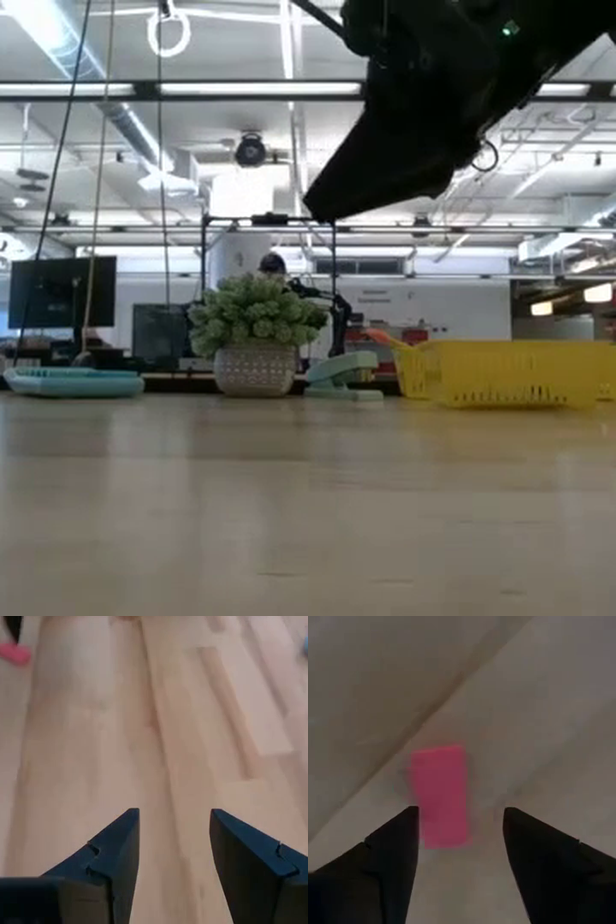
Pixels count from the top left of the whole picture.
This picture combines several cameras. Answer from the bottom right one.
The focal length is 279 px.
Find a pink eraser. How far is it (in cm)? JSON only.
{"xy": [440, 795], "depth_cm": 11.6}
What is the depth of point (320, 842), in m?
0.130
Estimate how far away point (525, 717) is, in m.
0.115
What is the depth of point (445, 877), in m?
0.149
